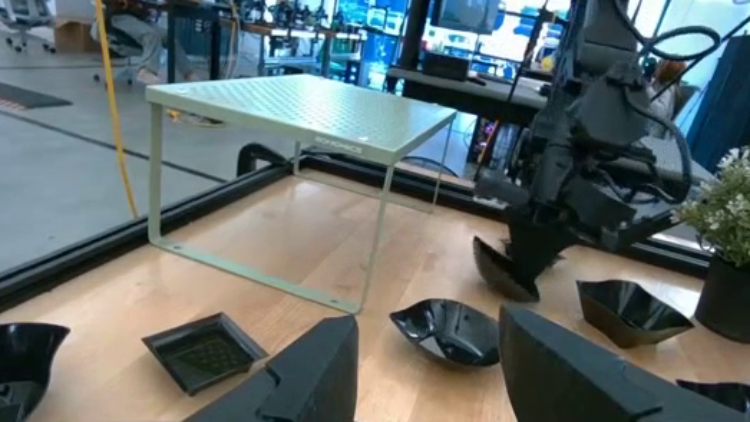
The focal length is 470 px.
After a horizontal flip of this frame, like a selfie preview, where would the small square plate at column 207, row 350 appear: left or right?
right
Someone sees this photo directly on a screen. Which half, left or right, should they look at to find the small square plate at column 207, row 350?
left
